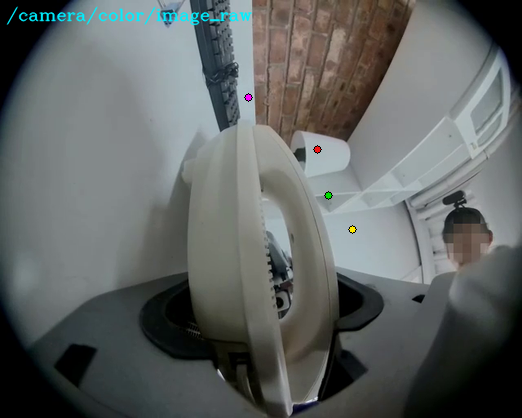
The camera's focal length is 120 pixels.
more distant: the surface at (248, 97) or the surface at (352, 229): surface at (352, 229)
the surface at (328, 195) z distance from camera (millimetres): 444
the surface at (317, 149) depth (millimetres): 321
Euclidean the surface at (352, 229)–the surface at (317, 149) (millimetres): 905
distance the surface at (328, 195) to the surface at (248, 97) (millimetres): 425
